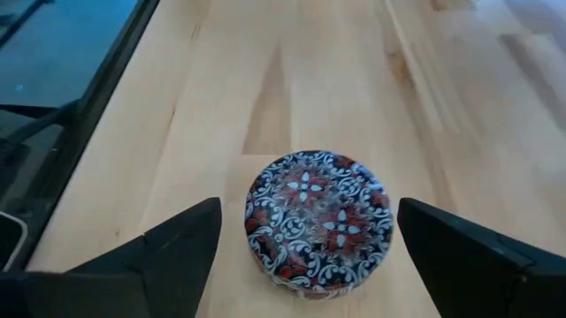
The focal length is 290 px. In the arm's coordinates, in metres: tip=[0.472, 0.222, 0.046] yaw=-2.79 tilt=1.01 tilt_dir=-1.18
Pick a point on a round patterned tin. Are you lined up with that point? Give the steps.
Round patterned tin: pixel (316, 219)
Where the gripper would land, going straight down: (317, 211)
Error right in the picture ≈ -0.001 m
Error up in the picture ≈ -0.004 m
Picture right, in the arm's axes = (cos(yaw), sin(yaw)) = (cos(-2.79), sin(-2.79)) = (-0.939, -0.344)
Picture up, in the arm's axes = (-sin(yaw), cos(yaw)) = (0.344, -0.939)
Move = error right × picture right + error up × picture up = -0.001 × (-0.939, -0.344) + (-0.004) × (0.344, -0.939) = (0.000, 0.004) m
New position = tip + move = (0.472, 0.222) + (0.000, 0.004) = (0.472, 0.226) m
Distance to move = √(0.000² + 0.004²) = 0.004 m
Lined up (within 0.02 m)? 0.004 < 0.02, so yes
